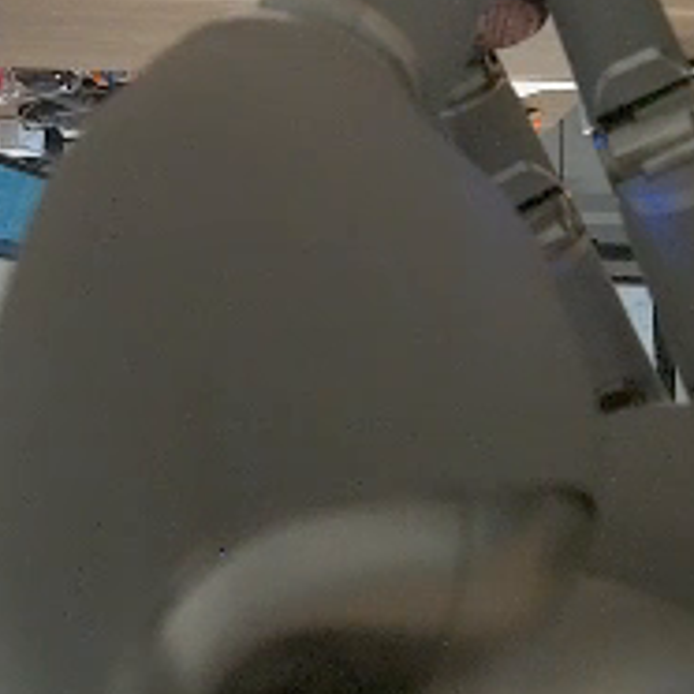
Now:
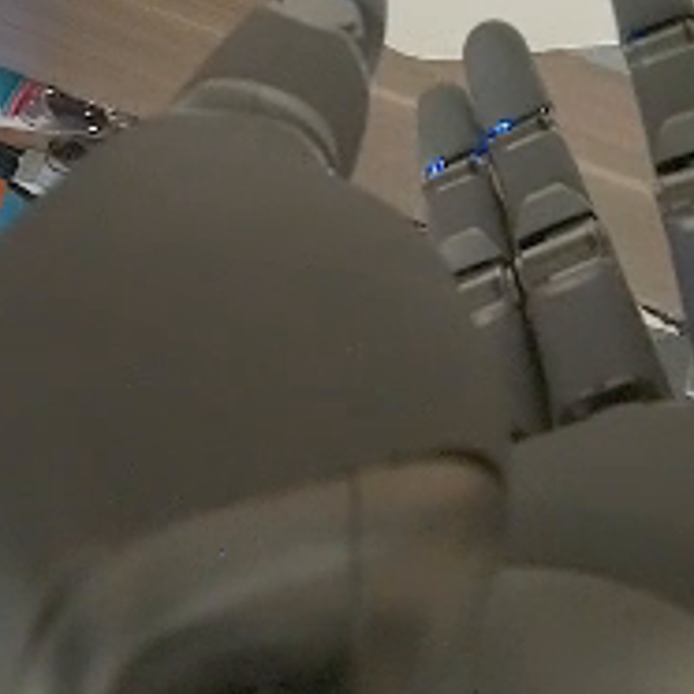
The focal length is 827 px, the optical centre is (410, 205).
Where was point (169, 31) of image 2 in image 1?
[134, 7]
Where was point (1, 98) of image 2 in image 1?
out of view
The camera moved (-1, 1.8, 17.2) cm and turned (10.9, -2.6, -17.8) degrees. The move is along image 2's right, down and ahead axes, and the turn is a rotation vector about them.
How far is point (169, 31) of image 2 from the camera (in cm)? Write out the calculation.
In image 1: (134, 7)
Lens distortion: small, but non-square pixels can throw off triangulation
Depth ≈ 43.0 cm
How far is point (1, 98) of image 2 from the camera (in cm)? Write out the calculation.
In image 1: out of view, so can't triangulate
Depth ≈ 87.2 cm
